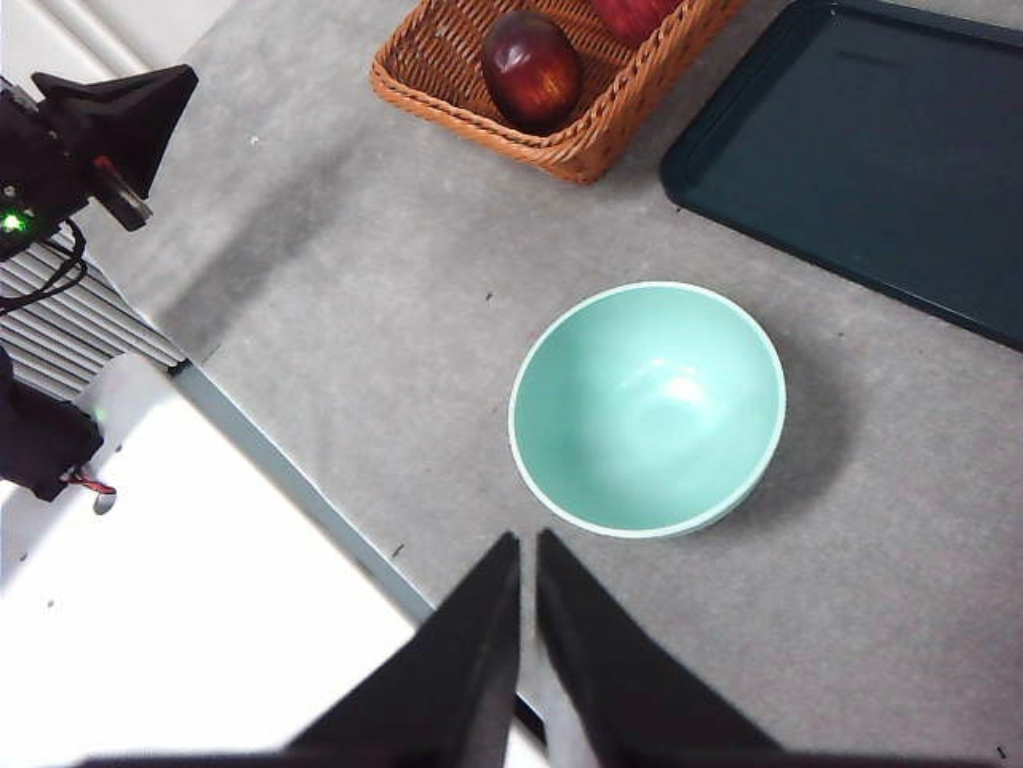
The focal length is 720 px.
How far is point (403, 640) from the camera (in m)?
0.367
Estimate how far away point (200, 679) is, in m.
0.400
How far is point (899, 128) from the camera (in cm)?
37.9
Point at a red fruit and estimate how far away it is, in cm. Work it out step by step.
Pixel: (531, 63)
Opposite edges: (490, 29), (570, 110)
Size in the image = √((570 - 490)² + (110 - 29)²) = 114 px
Actual size ≈ 6.6 cm
Depth = focal length × actual size / size in the image = 720 × 6.6 / 114 = 41.7 cm
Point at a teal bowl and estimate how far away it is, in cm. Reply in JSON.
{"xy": [648, 404], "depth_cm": 36.7}
